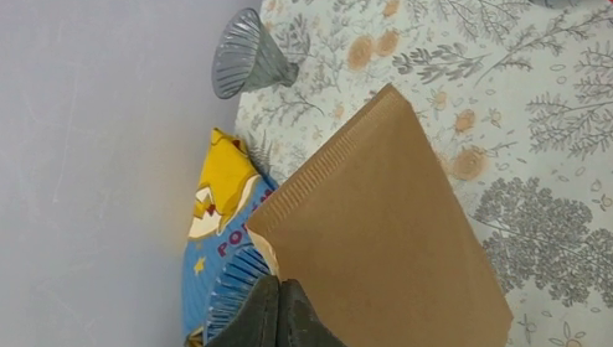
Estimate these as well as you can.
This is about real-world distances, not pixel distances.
**How far is the spot at column 415, row 284 to the spot at column 35, row 125? Round it.**
around 0.63 m

**I want to know how far the spot at column 8, row 21 is from the camera. Round it.**
around 0.65 m

**What's the distance from my viewpoint to the spot at column 35, row 125? Round it.**
around 0.67 m

